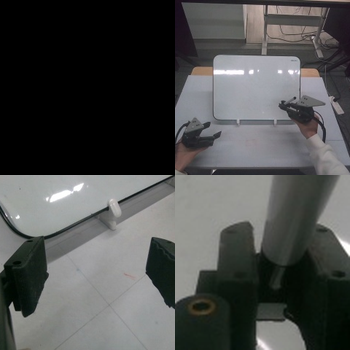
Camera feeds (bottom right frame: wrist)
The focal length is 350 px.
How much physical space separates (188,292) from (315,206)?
153 millimetres

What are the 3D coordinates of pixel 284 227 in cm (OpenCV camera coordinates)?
(0.5, -0.7, 7.5)

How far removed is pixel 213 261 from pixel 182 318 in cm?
13.9

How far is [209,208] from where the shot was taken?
0.723 feet

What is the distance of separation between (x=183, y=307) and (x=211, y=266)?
13.6cm

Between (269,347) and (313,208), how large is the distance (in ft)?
0.393

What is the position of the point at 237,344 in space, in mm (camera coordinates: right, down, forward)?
(-6, 18, 80)

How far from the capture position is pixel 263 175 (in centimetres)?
20.8

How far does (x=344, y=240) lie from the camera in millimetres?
174

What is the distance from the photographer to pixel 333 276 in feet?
0.256

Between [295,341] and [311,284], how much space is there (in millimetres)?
93

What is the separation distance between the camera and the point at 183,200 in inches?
9.19

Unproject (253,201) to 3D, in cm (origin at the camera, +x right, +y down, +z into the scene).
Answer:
(-0.5, -3.6, 20.6)

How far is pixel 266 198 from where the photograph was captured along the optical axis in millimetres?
202

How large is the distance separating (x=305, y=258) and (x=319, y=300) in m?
0.014

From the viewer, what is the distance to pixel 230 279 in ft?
0.252

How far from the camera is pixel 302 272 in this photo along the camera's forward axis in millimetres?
90

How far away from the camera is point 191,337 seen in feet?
0.207
